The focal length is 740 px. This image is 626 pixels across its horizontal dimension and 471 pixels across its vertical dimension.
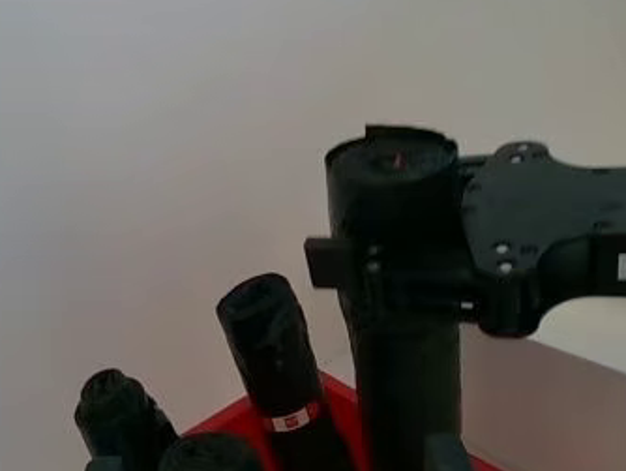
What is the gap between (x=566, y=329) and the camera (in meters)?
0.59

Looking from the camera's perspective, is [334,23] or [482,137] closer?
[334,23]

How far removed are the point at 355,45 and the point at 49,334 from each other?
1.060 ft

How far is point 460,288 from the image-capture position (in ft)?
0.76

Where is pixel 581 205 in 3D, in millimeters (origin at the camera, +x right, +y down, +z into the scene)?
(86, -10, 246)

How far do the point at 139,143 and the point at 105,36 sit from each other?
0.08 meters

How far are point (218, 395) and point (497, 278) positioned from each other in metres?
0.41

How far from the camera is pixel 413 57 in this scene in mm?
631

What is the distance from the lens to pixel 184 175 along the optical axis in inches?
21.06

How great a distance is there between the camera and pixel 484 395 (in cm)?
44.9

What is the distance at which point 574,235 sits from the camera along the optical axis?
0.765 ft

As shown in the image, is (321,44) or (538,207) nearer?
(538,207)

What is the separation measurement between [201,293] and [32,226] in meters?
0.14

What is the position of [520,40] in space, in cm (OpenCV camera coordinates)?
(18.9, -17.9, 69.5)

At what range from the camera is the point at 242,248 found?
0.57m

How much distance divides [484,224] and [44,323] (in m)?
0.35

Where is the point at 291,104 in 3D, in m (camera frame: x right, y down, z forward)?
(-0.018, -0.102, 0.573)

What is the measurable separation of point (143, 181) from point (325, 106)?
0.16 meters

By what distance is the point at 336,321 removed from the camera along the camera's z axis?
0.64m

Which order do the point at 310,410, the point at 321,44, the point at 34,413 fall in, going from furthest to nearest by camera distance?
the point at 321,44
the point at 34,413
the point at 310,410

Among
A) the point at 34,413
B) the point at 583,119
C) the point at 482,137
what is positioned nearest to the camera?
the point at 34,413

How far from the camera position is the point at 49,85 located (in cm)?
46.8

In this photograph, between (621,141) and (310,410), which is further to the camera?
(621,141)
